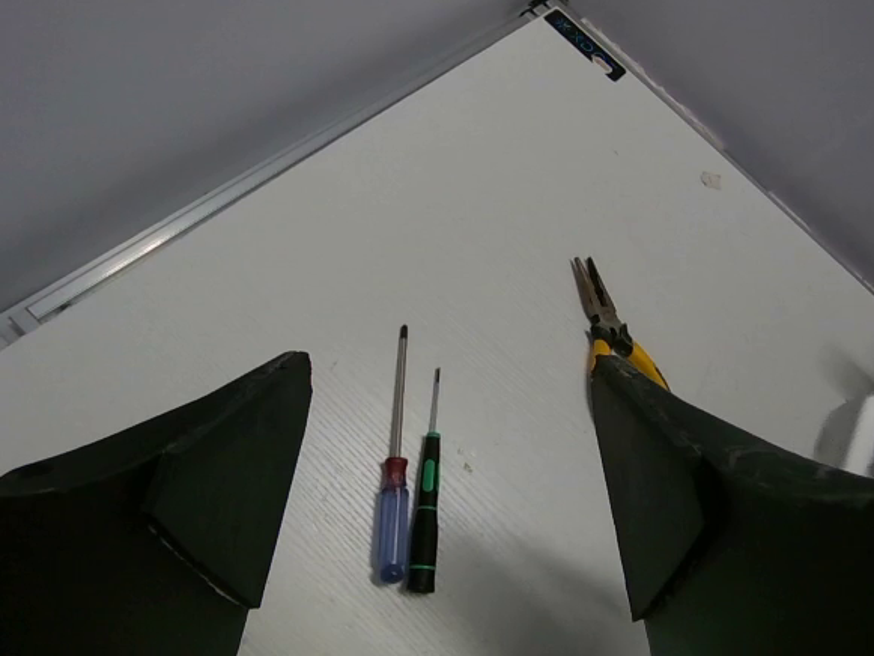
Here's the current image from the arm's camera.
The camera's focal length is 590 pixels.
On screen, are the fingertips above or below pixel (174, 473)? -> above
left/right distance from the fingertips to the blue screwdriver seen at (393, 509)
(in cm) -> left: 4 cm
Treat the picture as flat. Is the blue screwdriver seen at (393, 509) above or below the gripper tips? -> below
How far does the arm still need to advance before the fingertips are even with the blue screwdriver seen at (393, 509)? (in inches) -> 2 in
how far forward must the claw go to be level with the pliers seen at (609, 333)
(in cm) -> 21 cm
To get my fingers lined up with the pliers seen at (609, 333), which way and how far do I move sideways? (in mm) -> right: 119 mm
